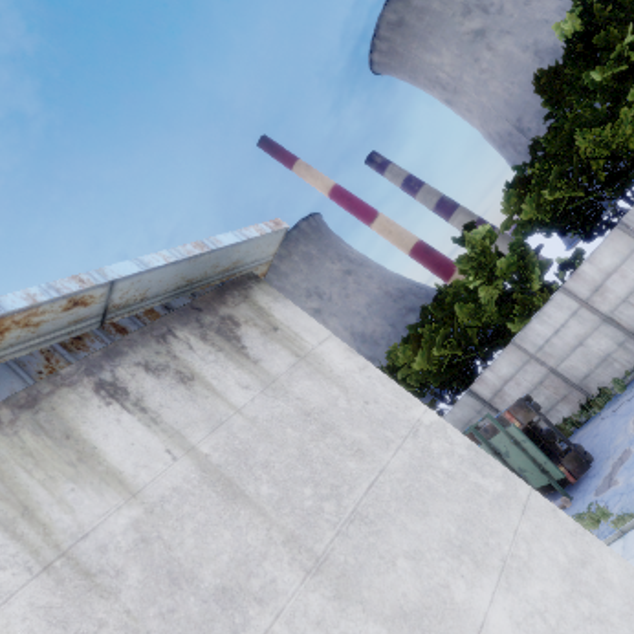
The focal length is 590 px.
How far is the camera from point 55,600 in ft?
11.6

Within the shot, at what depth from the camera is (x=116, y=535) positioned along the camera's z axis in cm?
404

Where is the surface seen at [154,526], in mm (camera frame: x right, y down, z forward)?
(-1233, 1591, 4229)

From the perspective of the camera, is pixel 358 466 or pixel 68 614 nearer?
pixel 68 614

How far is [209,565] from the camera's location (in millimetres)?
4203

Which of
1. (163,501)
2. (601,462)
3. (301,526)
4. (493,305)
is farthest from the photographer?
(493,305)

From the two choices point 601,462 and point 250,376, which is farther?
point 601,462

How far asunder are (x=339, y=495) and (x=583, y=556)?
272 cm

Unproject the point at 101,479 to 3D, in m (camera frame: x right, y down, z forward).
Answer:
(-1.67, 1.26, 4.32)

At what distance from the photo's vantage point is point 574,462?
18336 mm

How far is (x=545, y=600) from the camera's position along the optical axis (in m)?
5.43

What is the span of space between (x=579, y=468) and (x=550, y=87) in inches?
624

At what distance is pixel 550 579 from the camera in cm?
565

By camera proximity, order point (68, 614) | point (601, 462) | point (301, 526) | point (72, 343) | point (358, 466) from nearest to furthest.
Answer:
1. point (68, 614)
2. point (301, 526)
3. point (72, 343)
4. point (358, 466)
5. point (601, 462)

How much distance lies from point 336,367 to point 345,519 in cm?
194

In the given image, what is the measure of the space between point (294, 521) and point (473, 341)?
22723 mm

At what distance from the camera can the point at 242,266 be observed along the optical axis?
704 cm

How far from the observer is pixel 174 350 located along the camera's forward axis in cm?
570

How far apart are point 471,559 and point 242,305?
11.5 feet

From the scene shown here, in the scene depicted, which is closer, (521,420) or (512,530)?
(512,530)

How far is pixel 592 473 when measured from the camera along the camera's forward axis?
1809 centimetres

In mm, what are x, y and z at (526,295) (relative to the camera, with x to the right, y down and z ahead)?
(7860, -700, 23522)

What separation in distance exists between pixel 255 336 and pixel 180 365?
1085mm
